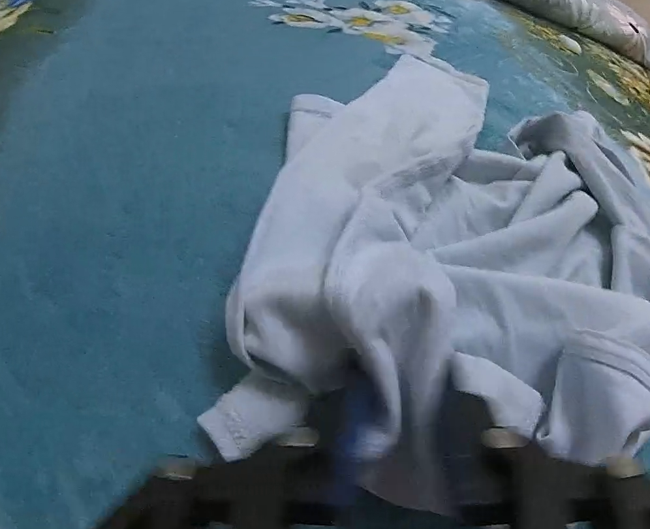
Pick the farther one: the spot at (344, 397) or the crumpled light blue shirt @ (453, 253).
The crumpled light blue shirt @ (453, 253)
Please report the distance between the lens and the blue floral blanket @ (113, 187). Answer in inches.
7.3 in
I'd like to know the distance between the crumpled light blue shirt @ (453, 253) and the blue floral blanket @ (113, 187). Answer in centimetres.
17.1 cm
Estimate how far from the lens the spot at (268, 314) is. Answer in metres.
0.126 m
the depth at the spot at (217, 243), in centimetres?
18.1 cm
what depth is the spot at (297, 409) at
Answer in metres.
0.129 m
